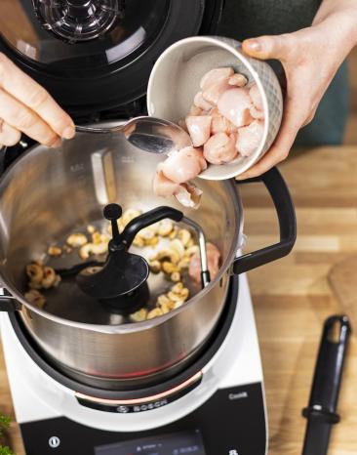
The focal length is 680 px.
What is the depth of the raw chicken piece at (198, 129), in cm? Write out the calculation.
Opposite edges: (198, 115), (198, 147)
True size: about 3.8 cm
Size in pixels = 147 - 115 = 32 px
Distance = focal length * true size / size in pixels = 680 * 3.8 / 32 = 80.8 cm
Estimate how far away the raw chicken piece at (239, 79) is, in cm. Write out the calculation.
Opposite edges: (228, 80), (247, 80)
True size: about 2.3 cm
Size in pixels = 247 - 228 = 19 px
Distance = focal length * true size / size in pixels = 680 * 2.3 / 19 = 82.3 cm
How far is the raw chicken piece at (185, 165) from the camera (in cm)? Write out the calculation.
Opposite edges: (163, 175), (202, 156)
True size: about 5.3 cm
Size in pixels = sqrt((202 - 163)^2 + (175 - 156)^2) = 43 px
Distance = focal length * true size / size in pixels = 680 * 5.3 / 43 = 83.8 cm
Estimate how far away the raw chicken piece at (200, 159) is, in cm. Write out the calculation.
Opposite edges: (194, 147), (203, 170)
True size: about 3.0 cm
Size in pixels = sqrt((203 - 194)^2 + (170 - 147)^2) = 25 px
Distance = focal length * true size / size in pixels = 680 * 3.0 / 25 = 81.6 cm
